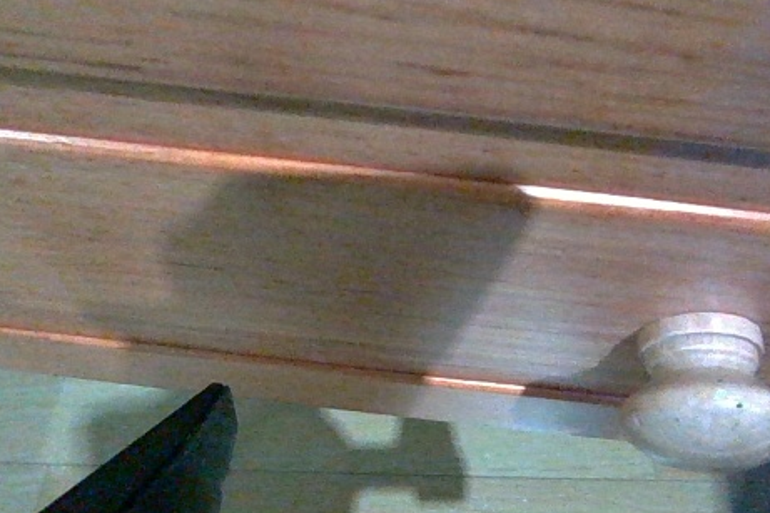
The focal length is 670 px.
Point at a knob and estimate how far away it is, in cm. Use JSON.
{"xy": [704, 415], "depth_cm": 8.2}
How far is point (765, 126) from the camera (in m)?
0.061
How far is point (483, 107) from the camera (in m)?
0.063
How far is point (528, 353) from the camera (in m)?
0.107
